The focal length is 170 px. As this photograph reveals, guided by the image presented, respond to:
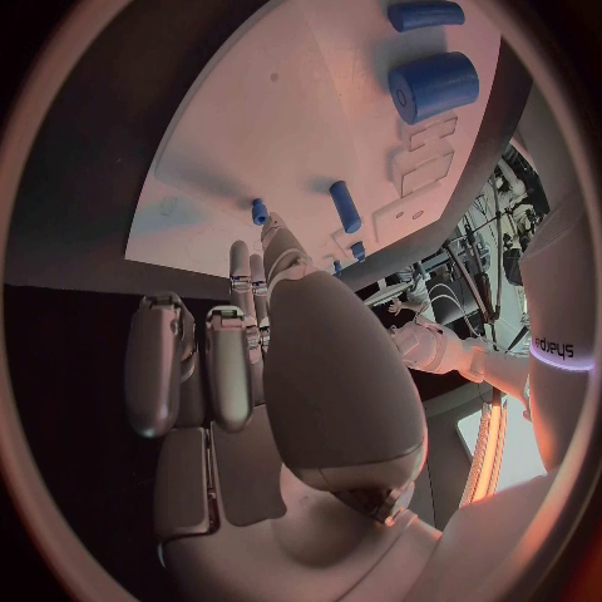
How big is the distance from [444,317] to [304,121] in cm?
164.2

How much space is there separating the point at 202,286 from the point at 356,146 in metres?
0.278

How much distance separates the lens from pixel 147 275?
0.176m

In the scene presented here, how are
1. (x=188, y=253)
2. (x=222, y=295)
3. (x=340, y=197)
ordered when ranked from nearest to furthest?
(x=340, y=197), (x=188, y=253), (x=222, y=295)

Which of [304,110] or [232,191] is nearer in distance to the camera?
[304,110]

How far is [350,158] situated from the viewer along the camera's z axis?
0.414ft

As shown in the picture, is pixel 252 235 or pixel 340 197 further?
pixel 252 235

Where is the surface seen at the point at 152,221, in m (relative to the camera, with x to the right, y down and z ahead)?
(-0.137, -0.060, 0.119)

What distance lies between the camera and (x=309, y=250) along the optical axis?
10.39 inches

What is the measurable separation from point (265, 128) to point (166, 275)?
0.204 meters

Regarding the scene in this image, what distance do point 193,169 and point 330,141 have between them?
0.105 metres

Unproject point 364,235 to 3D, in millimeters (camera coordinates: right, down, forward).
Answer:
(112, -86, 258)

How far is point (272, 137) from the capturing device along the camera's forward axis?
3.77 inches

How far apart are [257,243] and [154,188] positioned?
0.428ft

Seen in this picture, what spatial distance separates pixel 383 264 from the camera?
48.5 cm

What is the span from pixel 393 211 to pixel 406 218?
0.059 m

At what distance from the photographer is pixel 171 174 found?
9.1cm

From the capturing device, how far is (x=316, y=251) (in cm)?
27.5

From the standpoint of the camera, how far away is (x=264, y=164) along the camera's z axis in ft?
0.374

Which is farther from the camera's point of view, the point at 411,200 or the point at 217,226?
the point at 411,200

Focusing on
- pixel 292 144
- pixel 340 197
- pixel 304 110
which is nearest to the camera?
pixel 304 110

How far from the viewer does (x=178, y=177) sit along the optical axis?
9.6 centimetres

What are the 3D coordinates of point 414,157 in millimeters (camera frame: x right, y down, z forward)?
(114, -110, 117)
